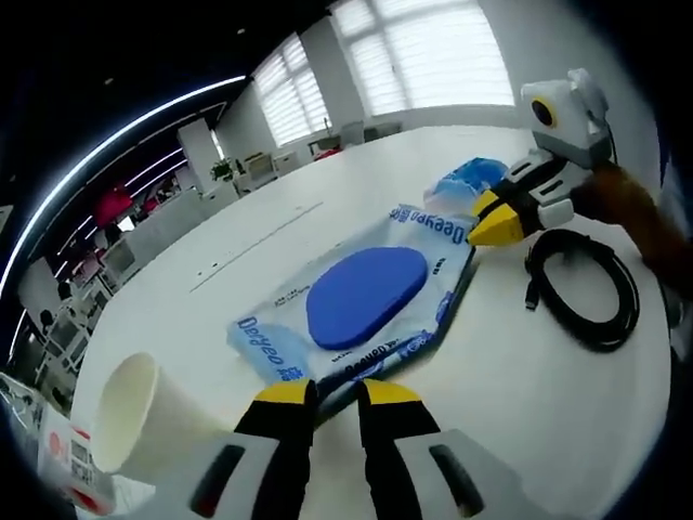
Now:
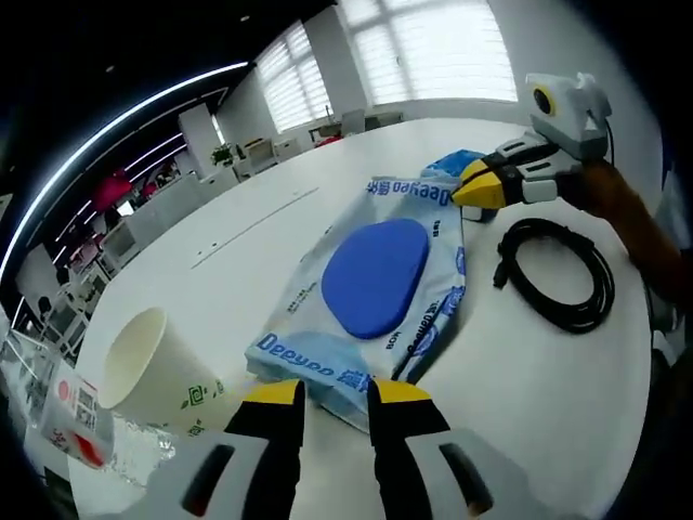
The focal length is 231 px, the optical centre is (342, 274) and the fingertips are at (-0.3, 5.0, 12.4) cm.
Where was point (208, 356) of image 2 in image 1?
[207, 399]
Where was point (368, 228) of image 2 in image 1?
[372, 249]
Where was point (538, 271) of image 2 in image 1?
[567, 287]
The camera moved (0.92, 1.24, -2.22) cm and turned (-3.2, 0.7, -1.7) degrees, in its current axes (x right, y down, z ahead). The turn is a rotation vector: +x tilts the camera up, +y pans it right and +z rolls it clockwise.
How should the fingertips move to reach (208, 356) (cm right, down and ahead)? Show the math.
Same point in image 1: (207, 399)
Lens distortion: too large to triangulate
Depth ≈ 17.7 cm
Right of the camera ≈ -12.4 cm
Down from the camera ≈ 7.7 cm
From the fingertips = (right, down, depth) − fingertips = (-12.4, 7.7, 17.7) − (-0.3, 5.0, 12.4) = (-12.1, 2.7, 5.3) cm
Would closing now pinch that exact spot? no
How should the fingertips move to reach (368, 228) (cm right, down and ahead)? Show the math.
Same point in image 1: (372, 249)
Lens distortion: small
With the camera's turn undone = (372, 249) rotated by (3.2, -0.7, 1.7) degrees = (370, 237)
Shift in y = 237 − 228 = 9 px, too small to triangulate
Depth ≈ 20.2 cm
Right of the camera = (x − centre x) × depth ÷ focal length = (368 − 342) × 20.2 ÷ 231 = 2.3 cm
Down from the camera = (y − centre y) × depth ÷ focal length = (228 − 274) × 20.2 ÷ 231 = -4.0 cm
From the fingertips = (right, down, depth) − fingertips = (2.3, -4.0, 20.2) − (-0.3, 5.0, 12.4) = (2.6, -9.0, 7.8) cm
Would closing now pinch that exact spot? no
